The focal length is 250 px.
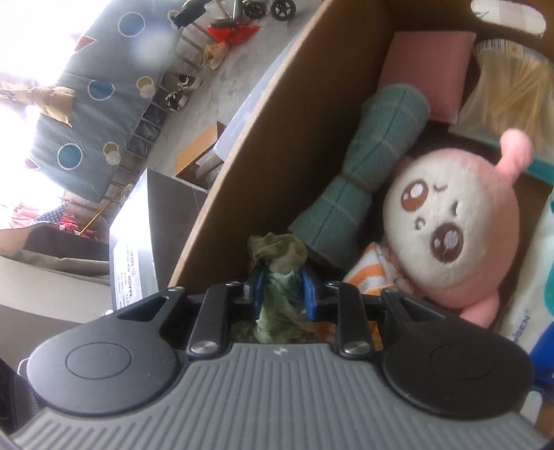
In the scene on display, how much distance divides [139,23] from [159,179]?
154.2 cm

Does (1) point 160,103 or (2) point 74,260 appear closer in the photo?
(2) point 74,260

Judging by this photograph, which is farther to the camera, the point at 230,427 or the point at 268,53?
the point at 268,53

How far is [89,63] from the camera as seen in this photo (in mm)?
1301

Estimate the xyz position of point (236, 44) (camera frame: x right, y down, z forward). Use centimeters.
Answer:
(-32.9, -120.8, 159.9)

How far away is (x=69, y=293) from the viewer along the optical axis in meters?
0.872

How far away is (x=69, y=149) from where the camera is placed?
1.506m

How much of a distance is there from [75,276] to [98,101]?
132.4 centimetres

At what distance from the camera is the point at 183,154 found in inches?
46.84

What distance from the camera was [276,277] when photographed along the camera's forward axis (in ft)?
0.409

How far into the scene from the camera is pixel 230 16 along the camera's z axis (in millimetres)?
1306

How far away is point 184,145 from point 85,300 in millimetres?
1148

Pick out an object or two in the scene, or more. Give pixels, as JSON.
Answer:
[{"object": "rolled teal towel", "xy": [364, 163]}, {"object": "pink plush doll", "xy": [454, 222]}, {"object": "pink cushion", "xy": [426, 66]}, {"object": "green cloth", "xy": [277, 256]}]

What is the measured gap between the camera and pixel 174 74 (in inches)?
69.71

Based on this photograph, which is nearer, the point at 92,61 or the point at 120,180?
the point at 92,61

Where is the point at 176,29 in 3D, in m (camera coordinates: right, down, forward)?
(-0.824, -1.412, 1.551)

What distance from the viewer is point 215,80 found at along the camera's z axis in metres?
1.619

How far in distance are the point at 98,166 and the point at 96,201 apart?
32.5 cm
